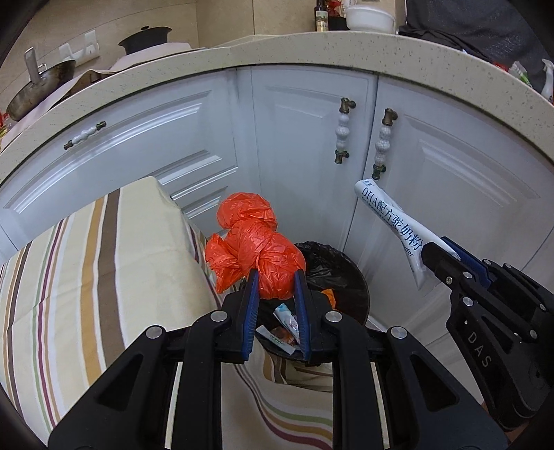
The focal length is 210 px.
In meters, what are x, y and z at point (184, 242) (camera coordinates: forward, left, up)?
(0.230, 0.108, -0.022)

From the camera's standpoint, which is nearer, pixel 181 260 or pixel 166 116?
pixel 181 260

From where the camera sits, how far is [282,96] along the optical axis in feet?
1.339

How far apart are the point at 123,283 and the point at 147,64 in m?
0.444

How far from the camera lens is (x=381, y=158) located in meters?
0.284

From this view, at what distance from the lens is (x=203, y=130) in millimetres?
517

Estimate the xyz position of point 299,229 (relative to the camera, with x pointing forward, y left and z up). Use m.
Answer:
(0.626, -0.063, -0.016)

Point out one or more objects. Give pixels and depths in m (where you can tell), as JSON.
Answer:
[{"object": "pot", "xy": [145, 38]}, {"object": "black-lined trash bin", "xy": [350, 277], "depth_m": 0.461}, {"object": "speckled countertop", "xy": [312, 45], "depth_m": 0.254}, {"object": "striped cloth", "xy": [87, 270]}, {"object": "wok", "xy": [38, 90]}, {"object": "crumpled orange plastic bag", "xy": [255, 254], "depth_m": 0.123}]

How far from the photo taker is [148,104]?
37.3 cm

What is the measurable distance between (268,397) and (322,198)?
0.402m

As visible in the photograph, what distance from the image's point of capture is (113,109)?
1.042 feet

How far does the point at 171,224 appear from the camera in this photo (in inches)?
9.65

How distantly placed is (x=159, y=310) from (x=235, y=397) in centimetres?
9.8

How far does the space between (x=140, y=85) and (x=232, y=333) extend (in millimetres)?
513

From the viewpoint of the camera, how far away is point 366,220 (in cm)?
40.2

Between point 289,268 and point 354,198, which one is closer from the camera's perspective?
point 289,268

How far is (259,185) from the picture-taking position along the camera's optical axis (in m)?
0.696

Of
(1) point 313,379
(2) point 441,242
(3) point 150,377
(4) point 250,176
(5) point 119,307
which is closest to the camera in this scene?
(3) point 150,377
